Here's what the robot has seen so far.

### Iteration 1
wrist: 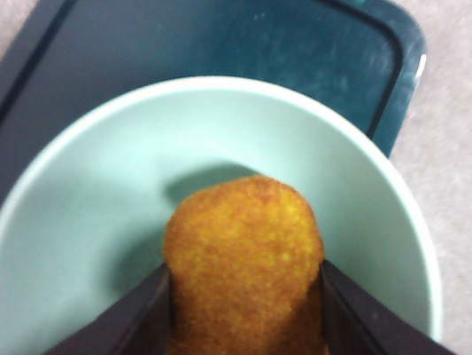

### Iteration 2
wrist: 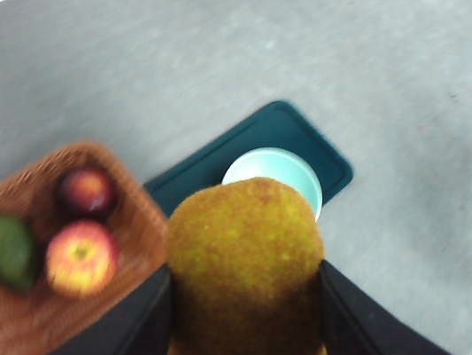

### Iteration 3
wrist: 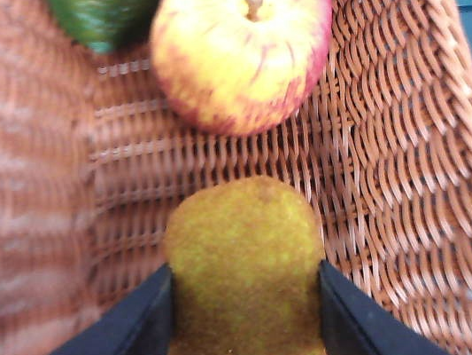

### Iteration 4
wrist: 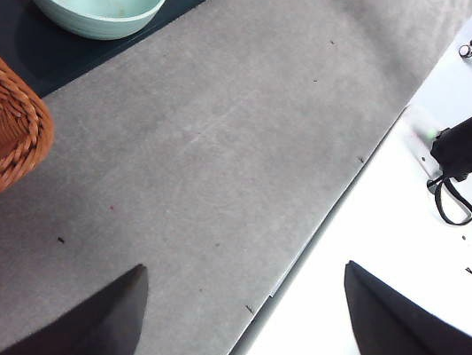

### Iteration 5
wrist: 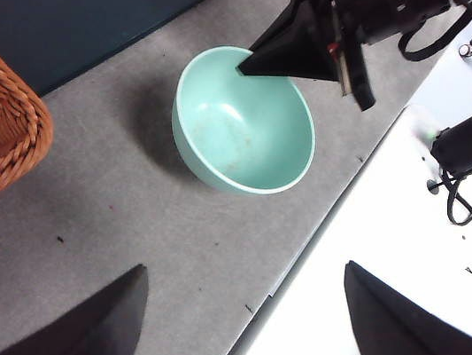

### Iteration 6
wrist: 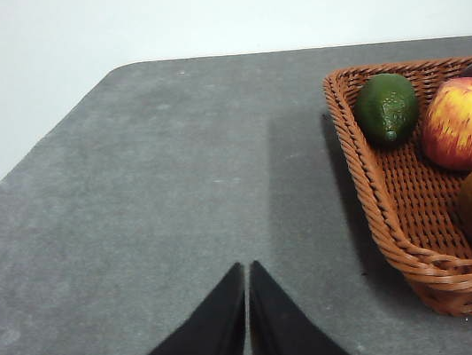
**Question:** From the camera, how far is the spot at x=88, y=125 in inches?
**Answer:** Its depth is about 20.2 inches.

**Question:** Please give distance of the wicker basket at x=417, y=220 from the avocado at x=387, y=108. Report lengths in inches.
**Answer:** 4.2 inches

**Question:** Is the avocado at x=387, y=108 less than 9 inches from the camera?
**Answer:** no

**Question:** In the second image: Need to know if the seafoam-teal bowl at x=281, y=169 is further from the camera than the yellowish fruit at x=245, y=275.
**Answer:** yes

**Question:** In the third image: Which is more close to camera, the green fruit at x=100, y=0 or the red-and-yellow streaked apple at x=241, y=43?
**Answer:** The red-and-yellow streaked apple, I think.

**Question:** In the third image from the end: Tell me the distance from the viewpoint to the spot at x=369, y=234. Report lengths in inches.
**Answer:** Roughly 16.6 inches from the viewpoint.

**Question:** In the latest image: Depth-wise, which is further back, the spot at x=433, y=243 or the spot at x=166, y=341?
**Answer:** The more distant is the spot at x=433, y=243.

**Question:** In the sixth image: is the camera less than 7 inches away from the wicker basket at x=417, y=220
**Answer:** no

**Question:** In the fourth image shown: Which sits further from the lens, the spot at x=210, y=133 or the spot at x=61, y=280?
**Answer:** The spot at x=210, y=133 is the more distant one.

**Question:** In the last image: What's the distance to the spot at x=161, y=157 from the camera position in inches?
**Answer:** About 16.8 inches.

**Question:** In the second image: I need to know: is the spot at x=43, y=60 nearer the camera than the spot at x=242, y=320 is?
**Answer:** no

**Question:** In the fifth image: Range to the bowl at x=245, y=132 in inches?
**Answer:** 14.7 inches from the camera.

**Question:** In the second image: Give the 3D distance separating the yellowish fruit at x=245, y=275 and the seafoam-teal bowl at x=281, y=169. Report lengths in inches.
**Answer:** ~16.3 inches

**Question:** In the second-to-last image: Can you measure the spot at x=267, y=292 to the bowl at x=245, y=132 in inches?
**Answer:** The distance is about 5.7 inches.

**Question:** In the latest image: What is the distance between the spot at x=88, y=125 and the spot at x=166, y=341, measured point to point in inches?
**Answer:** I get 18.7 inches.

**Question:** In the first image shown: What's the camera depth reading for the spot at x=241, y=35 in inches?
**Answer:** About 7.2 inches from the camera.

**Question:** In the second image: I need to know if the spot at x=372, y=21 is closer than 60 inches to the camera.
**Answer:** yes

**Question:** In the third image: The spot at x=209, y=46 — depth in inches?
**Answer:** Depth: 5.4 inches.

